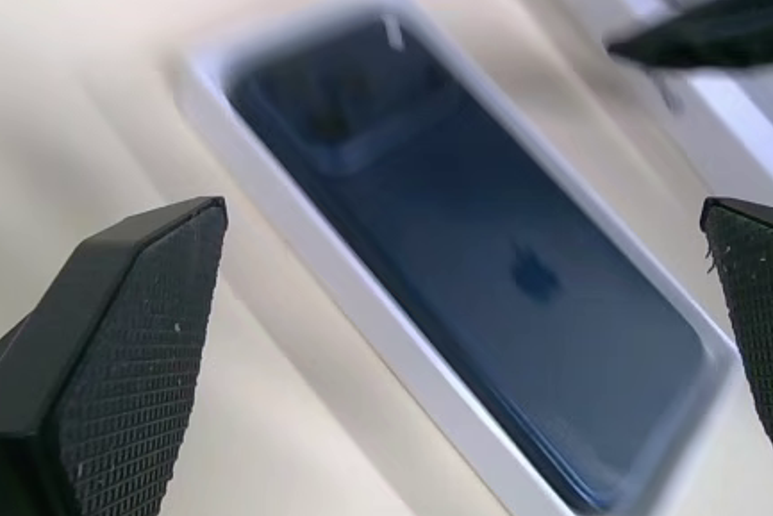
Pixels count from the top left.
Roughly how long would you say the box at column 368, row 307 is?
About 6.9 in
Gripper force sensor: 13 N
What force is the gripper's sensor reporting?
13 N
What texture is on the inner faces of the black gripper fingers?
They have a fine grid of small raised bumps.
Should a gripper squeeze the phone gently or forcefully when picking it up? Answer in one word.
Gently
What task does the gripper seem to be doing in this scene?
It seems to be reaching for a phone in a white box.
